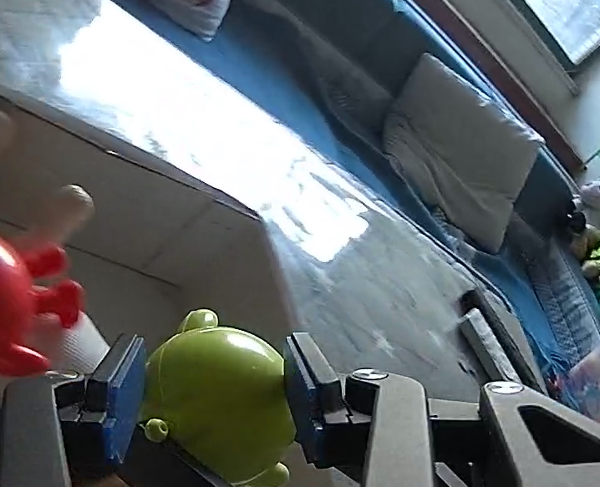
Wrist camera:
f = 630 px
range to pixel column 169, row 35 = 1.3 m
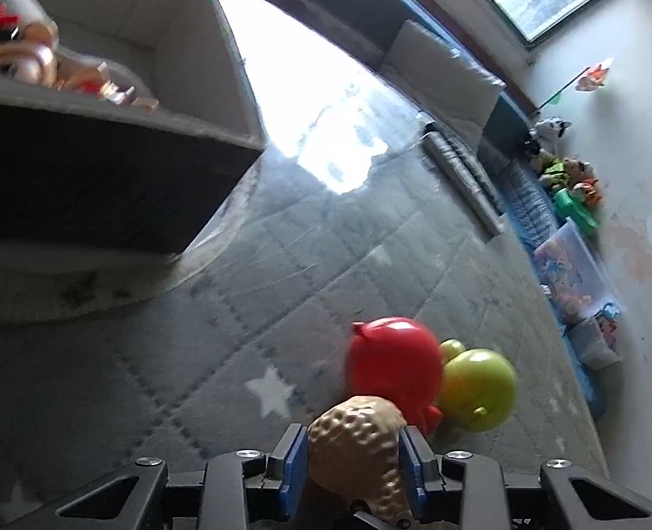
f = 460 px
range to pixel column 635, row 134 = 1.9 m
